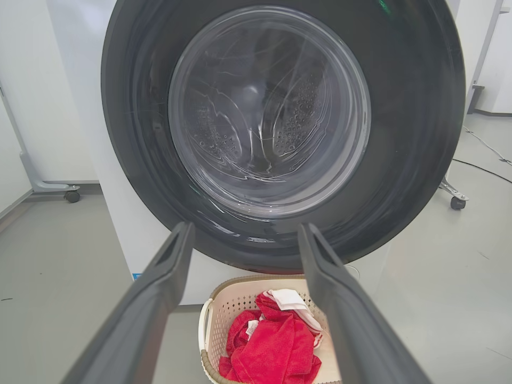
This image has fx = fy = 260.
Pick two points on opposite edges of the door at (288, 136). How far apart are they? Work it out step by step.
Actual size ~ 45.9 cm
Edge pixels: (109, 136), (459, 136)
Apparent size = 459 - 109 = 350 px
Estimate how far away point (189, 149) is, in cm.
45.5
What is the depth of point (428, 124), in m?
0.29
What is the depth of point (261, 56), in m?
0.39
